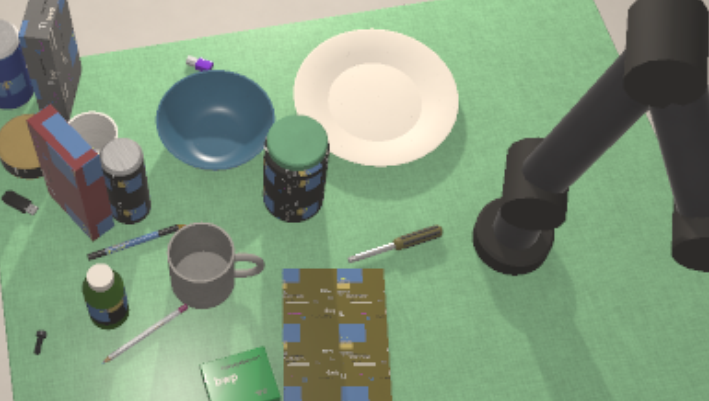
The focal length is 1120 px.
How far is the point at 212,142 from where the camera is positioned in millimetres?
1494

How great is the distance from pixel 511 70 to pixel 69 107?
0.621 meters

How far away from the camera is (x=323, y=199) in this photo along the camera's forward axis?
145.1cm

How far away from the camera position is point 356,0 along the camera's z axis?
106.57 inches

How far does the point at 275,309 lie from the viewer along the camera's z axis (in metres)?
1.389

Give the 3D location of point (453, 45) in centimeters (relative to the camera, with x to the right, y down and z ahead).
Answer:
(14.3, -22.5, 161.1)

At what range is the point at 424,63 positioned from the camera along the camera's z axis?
1574 mm

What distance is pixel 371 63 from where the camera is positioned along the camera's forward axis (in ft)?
5.179

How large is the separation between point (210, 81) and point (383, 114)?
0.242 metres

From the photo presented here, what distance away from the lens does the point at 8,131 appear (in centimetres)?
144.0

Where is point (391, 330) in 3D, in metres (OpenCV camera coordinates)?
(0.045, 0.161, 1.390)

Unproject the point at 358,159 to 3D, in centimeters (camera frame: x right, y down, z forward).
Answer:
(0.5, -5.5, 148.3)

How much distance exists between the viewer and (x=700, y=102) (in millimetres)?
1087

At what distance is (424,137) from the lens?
1.516 metres
